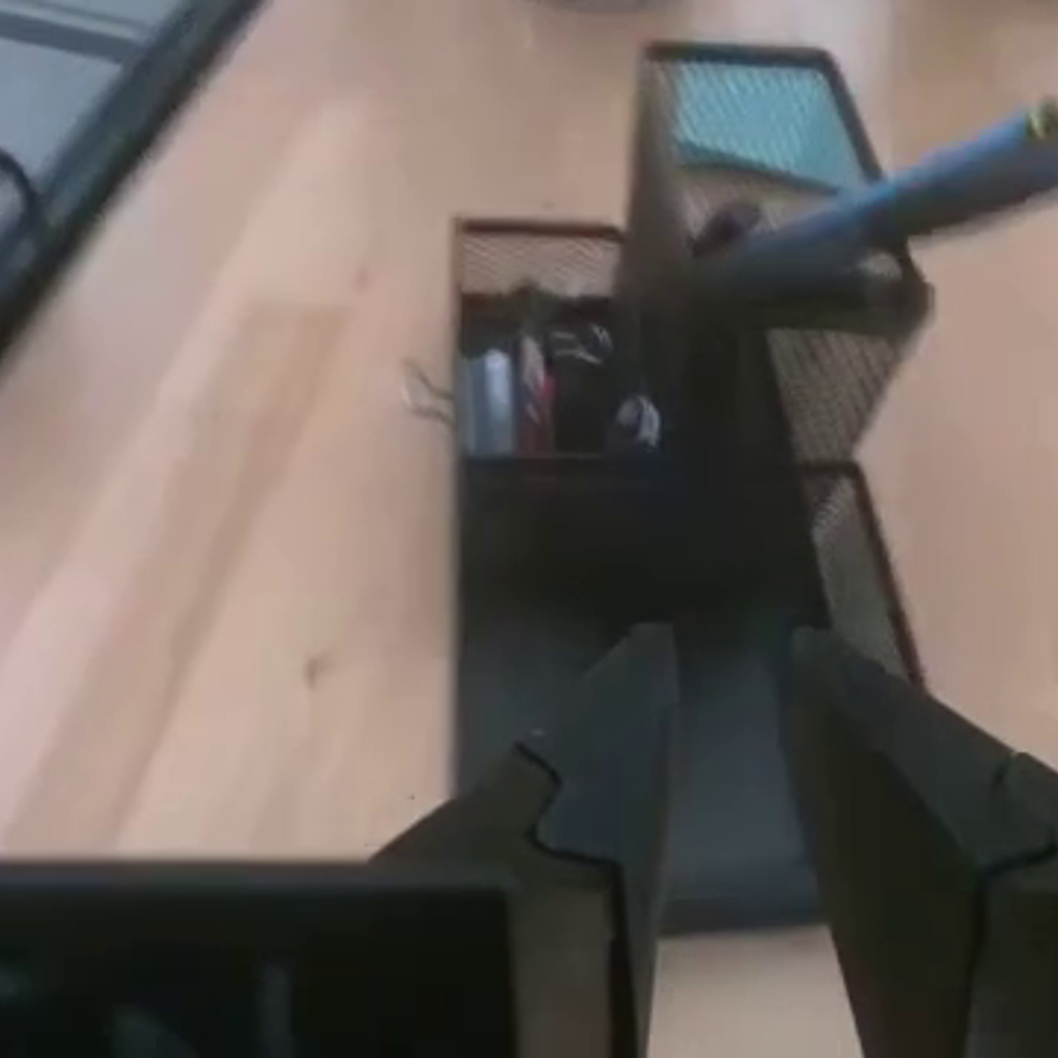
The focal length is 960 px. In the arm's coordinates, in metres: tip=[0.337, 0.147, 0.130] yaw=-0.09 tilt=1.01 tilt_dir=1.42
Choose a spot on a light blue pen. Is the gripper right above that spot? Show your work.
Light blue pen: pixel (903, 201)
Going straight down, the gripper lands at: (623, 975)
Offset right in the image ≈ 0.040 m
Offset up in the image ≈ 0.111 m
Image right, in the arm's axes = (cos(yaw), sin(yaw)) = (cos(-0.09), sin(-0.09)) = (0.996, -0.090)
Image up, in the arm's axes = (-sin(yaw), cos(yaw)) = (0.090, 0.996)
Move = offset right × image right + offset up × image up = 0.040 × (0.996, -0.090) + 0.111 × (0.090, 0.996) = (0.050, 0.107) m
Target = tip + move = (0.337, 0.147) + (0.050, 0.107) = (0.387, 0.254) m
Distance to move = √(0.050² + 0.107²) = 0.118 m
Lined up (within 0.02 m)? 0.118 ≥ 0.02, so no
